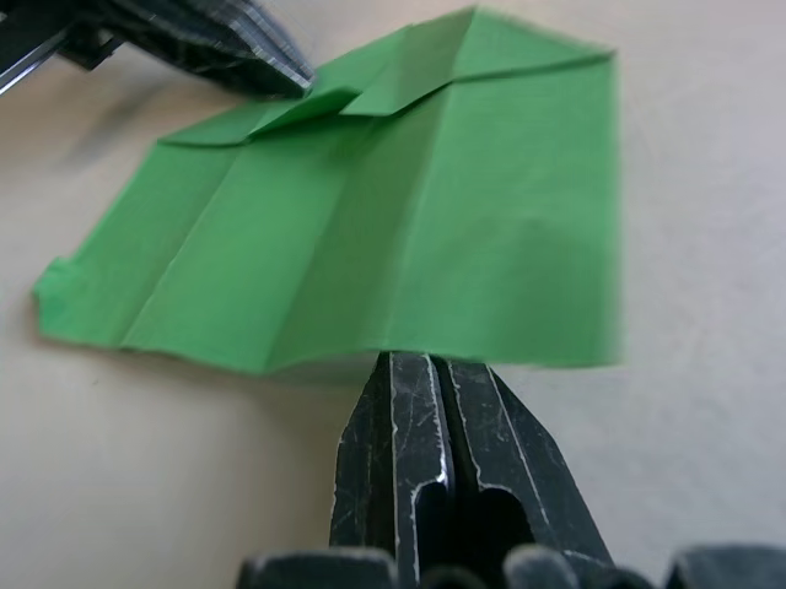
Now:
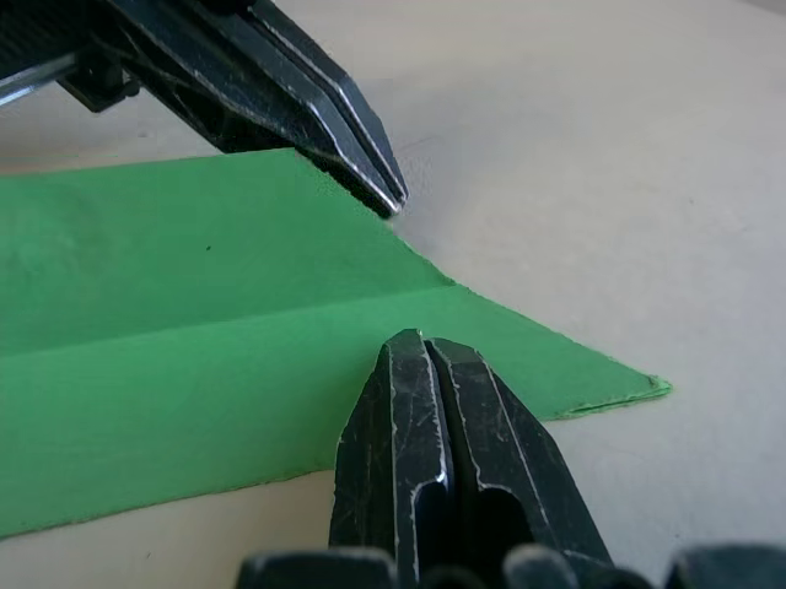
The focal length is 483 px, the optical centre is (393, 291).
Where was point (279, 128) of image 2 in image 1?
moved
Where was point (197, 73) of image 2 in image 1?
moved
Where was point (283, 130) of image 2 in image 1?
moved
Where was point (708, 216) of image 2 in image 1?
out of view
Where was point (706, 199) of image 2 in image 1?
out of view
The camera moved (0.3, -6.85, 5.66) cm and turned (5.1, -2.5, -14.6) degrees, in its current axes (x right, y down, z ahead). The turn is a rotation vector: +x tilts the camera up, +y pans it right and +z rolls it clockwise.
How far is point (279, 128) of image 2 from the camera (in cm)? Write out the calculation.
In image 1: it moved, so can't triangulate
Estimated depth ≈ 10.1 cm
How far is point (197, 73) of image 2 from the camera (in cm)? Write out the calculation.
In image 1: it moved, so can't triangulate
Estimated depth ≈ 9.8 cm
